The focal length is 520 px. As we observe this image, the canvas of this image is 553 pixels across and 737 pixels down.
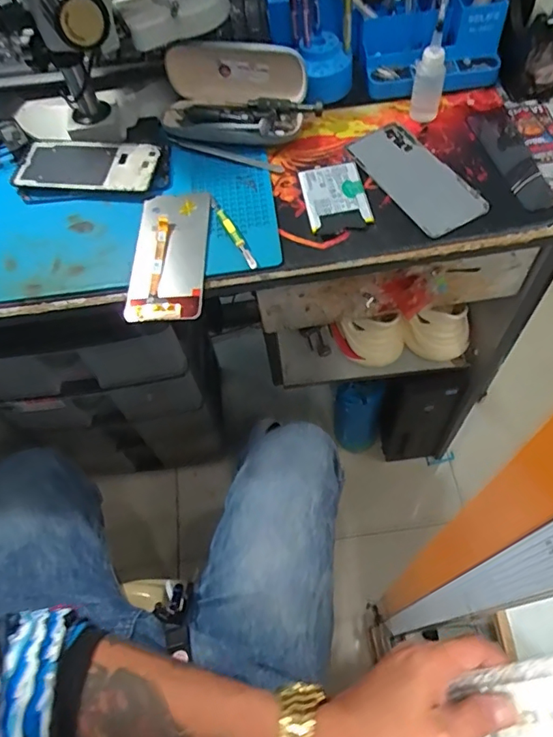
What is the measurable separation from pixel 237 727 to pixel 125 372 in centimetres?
54.7

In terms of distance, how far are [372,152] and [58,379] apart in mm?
546

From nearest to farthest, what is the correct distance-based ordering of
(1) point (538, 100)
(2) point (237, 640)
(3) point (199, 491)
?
(2) point (237, 640) → (1) point (538, 100) → (3) point (199, 491)

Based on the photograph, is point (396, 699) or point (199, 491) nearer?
point (396, 699)

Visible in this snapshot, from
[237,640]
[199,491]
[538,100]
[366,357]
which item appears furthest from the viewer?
[199,491]

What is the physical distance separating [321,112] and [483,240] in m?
0.239

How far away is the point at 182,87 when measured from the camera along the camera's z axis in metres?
0.593

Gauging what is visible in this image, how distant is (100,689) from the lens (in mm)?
336

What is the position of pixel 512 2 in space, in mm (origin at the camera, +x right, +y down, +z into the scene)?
(253, -392, 560)

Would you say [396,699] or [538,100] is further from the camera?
[538,100]

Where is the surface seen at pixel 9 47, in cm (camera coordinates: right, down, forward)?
(-29.8, -35.7, 58.6)

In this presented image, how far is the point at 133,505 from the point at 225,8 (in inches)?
35.80

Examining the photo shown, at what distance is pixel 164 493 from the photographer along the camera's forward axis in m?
1.114

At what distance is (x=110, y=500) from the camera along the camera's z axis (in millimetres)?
1117

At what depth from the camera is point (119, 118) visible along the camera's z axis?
23.31 inches

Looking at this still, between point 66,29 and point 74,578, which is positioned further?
point 74,578

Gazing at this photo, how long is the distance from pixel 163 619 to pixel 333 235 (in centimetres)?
41.4

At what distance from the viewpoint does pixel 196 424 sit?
0.975 meters

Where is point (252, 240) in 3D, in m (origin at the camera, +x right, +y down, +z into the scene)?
(-0.024, -0.128, 0.521)

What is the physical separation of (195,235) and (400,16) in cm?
36.5

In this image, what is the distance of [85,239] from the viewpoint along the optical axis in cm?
53.3

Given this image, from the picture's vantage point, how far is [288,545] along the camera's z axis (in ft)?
1.675

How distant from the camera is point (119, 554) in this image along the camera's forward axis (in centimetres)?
109.0
